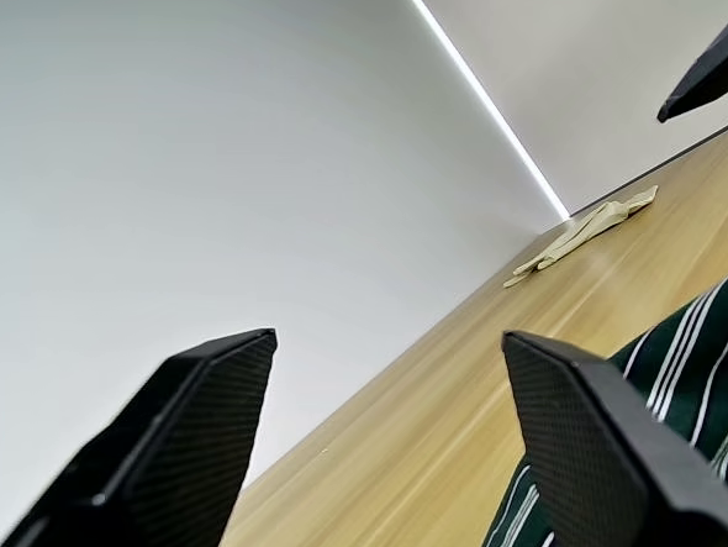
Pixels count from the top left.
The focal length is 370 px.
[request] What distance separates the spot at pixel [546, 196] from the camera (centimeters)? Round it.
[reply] approximately 105 centimeters
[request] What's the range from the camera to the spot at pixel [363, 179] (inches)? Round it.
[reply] approximately 34 inches
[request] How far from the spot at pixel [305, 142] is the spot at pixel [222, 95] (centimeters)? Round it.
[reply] approximately 18 centimeters
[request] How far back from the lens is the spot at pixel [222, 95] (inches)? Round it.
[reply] approximately 31 inches
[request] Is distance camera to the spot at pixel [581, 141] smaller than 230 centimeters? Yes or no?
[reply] yes
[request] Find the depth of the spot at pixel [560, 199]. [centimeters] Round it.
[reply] approximately 105 centimeters
